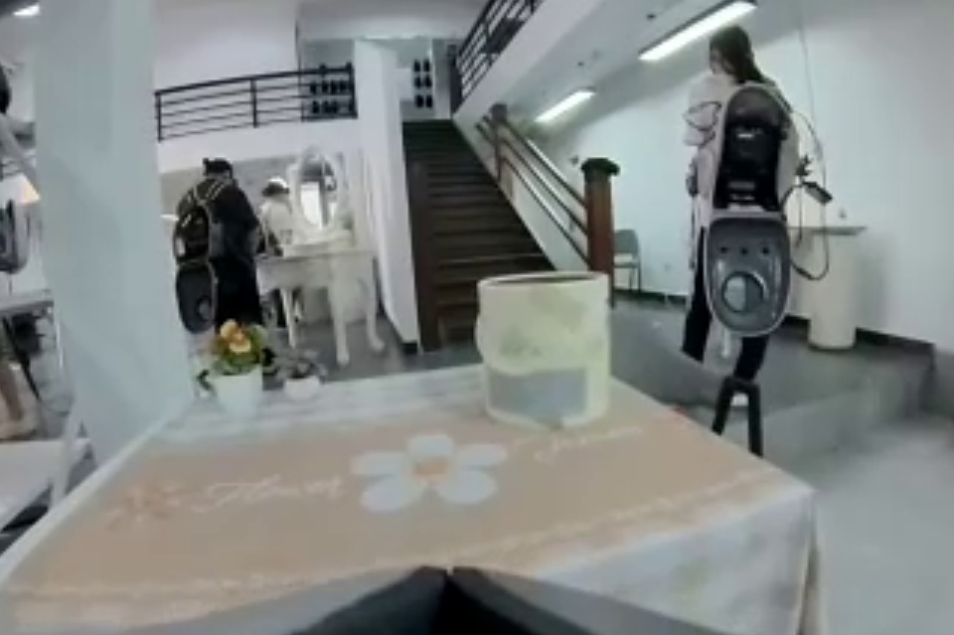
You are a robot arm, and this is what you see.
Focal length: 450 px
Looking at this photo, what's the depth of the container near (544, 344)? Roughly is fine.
53 cm
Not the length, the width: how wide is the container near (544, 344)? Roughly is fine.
17 cm
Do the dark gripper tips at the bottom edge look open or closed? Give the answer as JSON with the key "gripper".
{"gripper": "closed"}
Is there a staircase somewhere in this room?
Yes, a dark staircase leads up in the background.
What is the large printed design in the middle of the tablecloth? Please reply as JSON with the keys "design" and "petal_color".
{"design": "flower", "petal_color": "white"}
